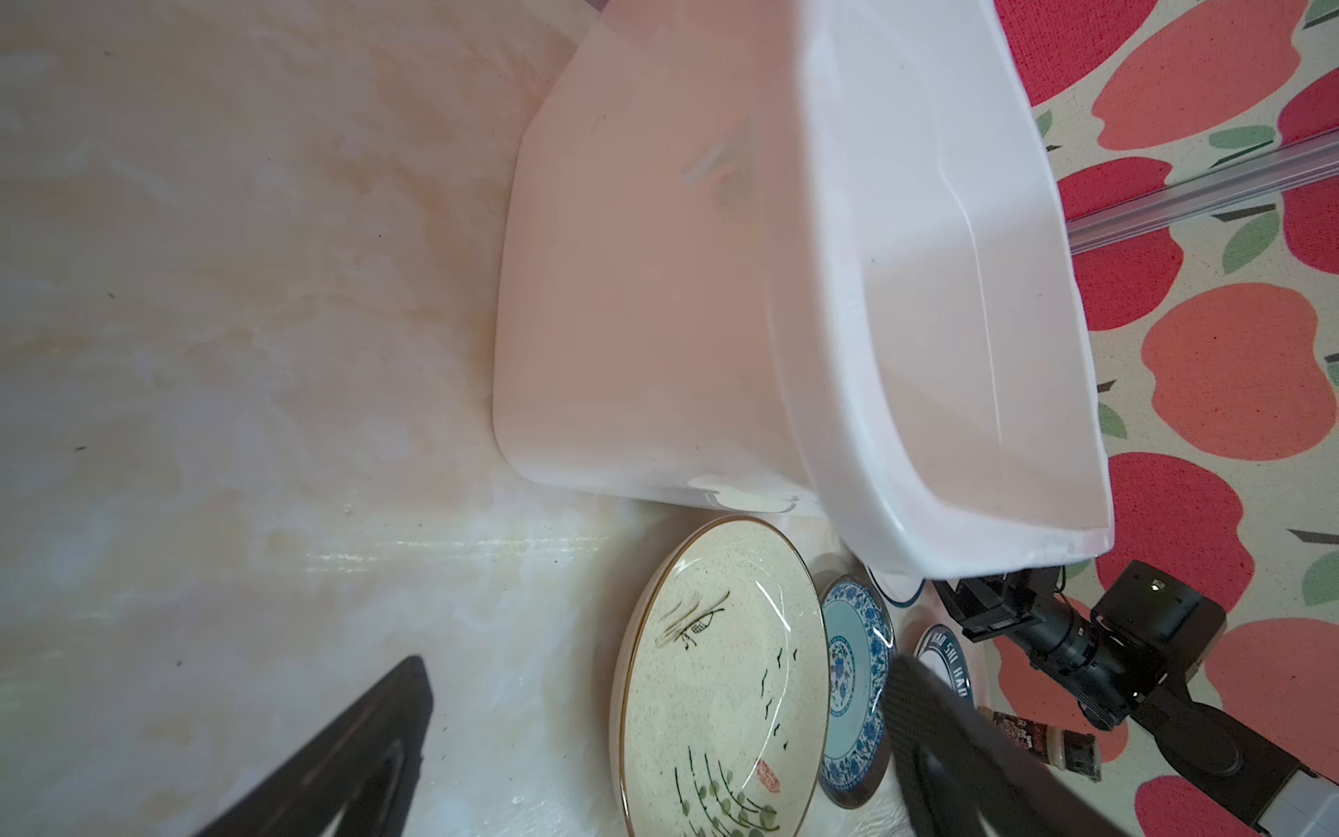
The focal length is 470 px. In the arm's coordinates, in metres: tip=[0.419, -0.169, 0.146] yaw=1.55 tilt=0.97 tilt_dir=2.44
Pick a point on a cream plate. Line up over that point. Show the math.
Cream plate: at (718, 713)
Spot straight below the gripper: (441, 603)
Offset right in the picture ≈ 0.161 m
Offset up in the picture ≈ -0.072 m
Picture right, in the arm's axes = (cos(yaw), sin(yaw)) = (cos(1.55), sin(1.55)) = (0.021, 1.000)
Picture up, in the arm's axes = (-sin(yaw), cos(yaw)) = (-1.000, 0.021)
Move = offset right × picture right + offset up × picture up = 0.161 × (0.021, 1.000) + (-0.072) × (-1.000, 0.021) = (0.075, 0.159) m
Target = tip + move = (0.419, -0.169) + (0.075, 0.159) = (0.494, -0.010) m
Length of the move = √(0.075² + 0.159²) = 0.176 m
Lined up before the move (within 0.02 m)? 0.176 ≥ 0.02, so no
